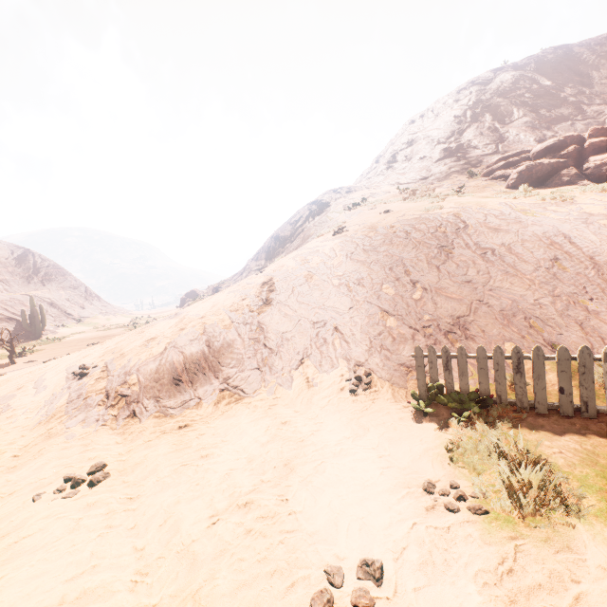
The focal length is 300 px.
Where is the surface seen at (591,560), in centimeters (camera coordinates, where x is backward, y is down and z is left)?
(-232, 196, -220)

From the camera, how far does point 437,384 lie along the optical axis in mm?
4867

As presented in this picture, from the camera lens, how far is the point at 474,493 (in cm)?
310

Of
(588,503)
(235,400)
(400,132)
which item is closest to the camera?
(588,503)

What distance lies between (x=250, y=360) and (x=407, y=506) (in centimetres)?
484

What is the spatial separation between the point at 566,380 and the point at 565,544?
8.57 ft

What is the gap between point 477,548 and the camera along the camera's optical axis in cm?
253

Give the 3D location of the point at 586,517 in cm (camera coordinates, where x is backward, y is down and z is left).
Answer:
(-259, 183, -242)

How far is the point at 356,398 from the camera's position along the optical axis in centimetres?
575

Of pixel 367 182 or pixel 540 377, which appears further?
pixel 367 182

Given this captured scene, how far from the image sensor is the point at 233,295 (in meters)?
9.91

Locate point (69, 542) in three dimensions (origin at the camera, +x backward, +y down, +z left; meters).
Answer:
(-3.15, 2.48, 2.43)

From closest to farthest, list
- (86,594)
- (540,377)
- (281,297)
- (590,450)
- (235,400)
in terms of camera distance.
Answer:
(86,594) < (590,450) < (540,377) < (235,400) < (281,297)

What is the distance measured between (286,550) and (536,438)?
135 inches

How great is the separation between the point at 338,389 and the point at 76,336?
99.8 ft

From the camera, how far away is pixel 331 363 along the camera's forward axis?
6.74m

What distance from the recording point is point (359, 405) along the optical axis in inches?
219

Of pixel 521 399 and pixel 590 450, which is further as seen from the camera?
pixel 521 399

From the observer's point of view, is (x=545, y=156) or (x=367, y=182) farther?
(x=367, y=182)

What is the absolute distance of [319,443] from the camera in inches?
177

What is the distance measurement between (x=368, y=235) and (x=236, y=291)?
5230 millimetres

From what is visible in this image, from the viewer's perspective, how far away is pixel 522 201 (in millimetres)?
11148

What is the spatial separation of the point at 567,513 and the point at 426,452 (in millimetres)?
1417
